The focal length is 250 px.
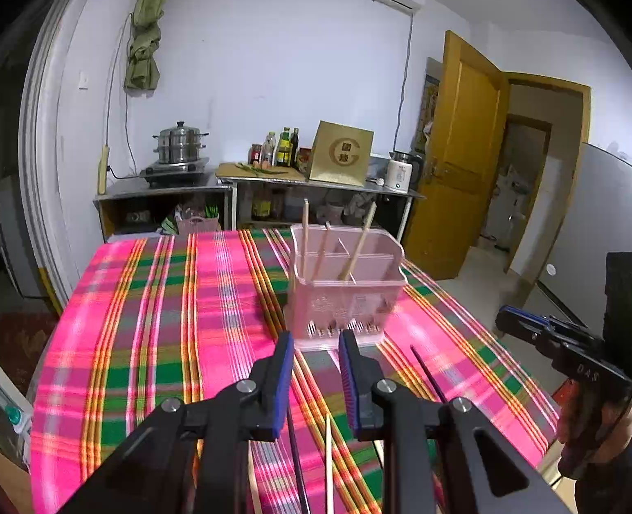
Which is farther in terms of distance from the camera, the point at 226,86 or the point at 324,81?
the point at 324,81

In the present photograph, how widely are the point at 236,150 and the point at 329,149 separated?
0.634 meters

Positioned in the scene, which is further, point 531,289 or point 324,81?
point 531,289

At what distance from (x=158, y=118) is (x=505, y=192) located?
4.276 metres

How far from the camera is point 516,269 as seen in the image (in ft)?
7.845

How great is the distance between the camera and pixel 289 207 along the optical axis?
157.7 centimetres

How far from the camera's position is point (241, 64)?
3.792 ft

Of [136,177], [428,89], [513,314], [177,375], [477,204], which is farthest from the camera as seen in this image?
[477,204]

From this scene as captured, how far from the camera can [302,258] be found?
0.306 m

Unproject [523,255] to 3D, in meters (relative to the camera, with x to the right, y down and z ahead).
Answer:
(2.508, -0.061, 2.274)

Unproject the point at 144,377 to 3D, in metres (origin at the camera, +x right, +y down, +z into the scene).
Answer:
(-0.212, 0.144, 0.230)

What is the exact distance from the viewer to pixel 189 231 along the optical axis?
1135 mm

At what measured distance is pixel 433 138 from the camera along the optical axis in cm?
133.9

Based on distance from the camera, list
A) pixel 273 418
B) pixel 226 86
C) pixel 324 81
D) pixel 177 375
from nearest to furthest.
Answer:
pixel 273 418
pixel 177 375
pixel 226 86
pixel 324 81

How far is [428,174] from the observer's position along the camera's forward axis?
1440 millimetres

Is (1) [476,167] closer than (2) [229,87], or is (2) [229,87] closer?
(2) [229,87]

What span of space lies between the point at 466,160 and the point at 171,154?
1.867 metres

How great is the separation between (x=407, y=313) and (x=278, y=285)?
241 millimetres

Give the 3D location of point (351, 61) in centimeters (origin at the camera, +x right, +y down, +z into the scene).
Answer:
(23.8, -131.8, 130.6)

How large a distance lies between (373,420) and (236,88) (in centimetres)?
166.7

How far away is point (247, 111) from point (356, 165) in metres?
0.759

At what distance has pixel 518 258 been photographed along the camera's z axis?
92.90 inches

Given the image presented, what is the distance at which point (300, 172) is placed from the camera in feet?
4.471
